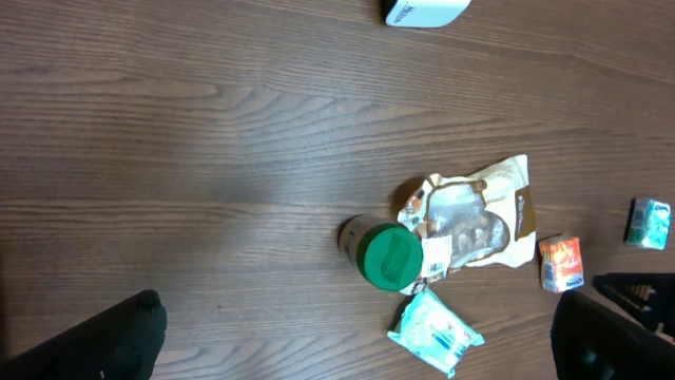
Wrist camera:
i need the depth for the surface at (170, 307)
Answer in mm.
Looks like 360 mm.
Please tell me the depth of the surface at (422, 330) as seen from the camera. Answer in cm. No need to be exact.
43 cm.
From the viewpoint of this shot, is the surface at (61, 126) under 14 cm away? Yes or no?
no
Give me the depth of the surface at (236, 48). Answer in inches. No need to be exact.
Roughly 14 in from the viewpoint.
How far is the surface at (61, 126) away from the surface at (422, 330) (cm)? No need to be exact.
45 cm
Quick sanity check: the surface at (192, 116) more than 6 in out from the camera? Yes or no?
yes
